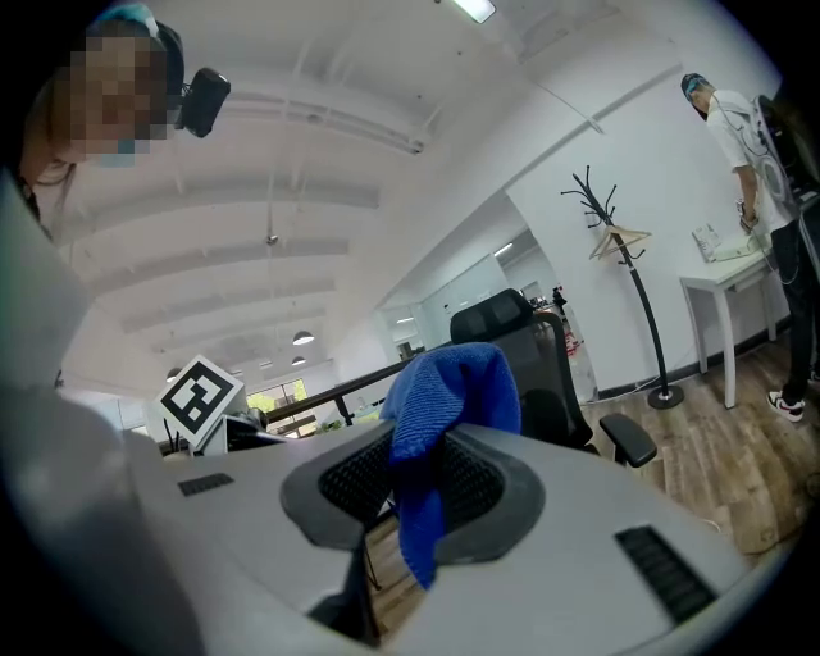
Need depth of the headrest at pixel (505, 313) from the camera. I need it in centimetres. 77.7 cm.
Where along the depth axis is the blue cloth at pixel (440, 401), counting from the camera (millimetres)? 95 mm.
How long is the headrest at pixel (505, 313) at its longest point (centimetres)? 34.9 cm.
